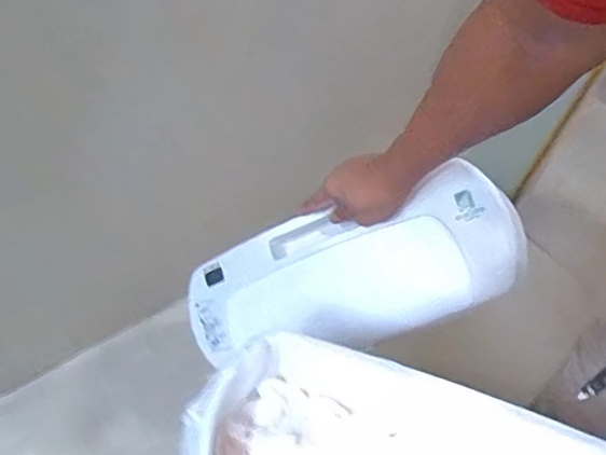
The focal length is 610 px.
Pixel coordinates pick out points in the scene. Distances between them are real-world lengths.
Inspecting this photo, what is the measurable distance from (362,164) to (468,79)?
0.182 metres

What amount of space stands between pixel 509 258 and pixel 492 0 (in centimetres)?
30.4

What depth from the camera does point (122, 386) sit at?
938 mm

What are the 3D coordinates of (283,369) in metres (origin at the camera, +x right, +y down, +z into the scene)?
(-0.018, 0.130, 0.557)

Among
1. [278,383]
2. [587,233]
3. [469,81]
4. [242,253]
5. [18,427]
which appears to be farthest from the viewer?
[587,233]

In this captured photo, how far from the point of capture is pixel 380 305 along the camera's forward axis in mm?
701

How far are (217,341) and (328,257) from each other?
193mm

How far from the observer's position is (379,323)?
70.6cm

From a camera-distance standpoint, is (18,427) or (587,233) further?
(587,233)

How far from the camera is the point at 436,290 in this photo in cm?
68.5

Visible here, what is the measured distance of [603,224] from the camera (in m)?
1.394

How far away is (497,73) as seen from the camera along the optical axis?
48.1 cm

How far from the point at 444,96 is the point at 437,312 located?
271mm

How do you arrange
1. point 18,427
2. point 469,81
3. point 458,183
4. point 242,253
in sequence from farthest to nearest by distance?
point 18,427 → point 242,253 → point 458,183 → point 469,81

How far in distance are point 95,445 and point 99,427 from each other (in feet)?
0.088

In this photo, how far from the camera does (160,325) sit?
3.218 feet

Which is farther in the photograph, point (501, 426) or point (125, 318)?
point (125, 318)

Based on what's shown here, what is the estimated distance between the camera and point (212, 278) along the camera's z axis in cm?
78.5

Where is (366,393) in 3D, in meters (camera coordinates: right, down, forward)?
(0.059, 0.154, 0.566)

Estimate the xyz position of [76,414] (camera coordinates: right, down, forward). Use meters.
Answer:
(-0.336, 0.277, 0.899)

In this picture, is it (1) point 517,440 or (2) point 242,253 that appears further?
(2) point 242,253

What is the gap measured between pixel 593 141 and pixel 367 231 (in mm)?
962

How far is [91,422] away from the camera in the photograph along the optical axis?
35.42 inches
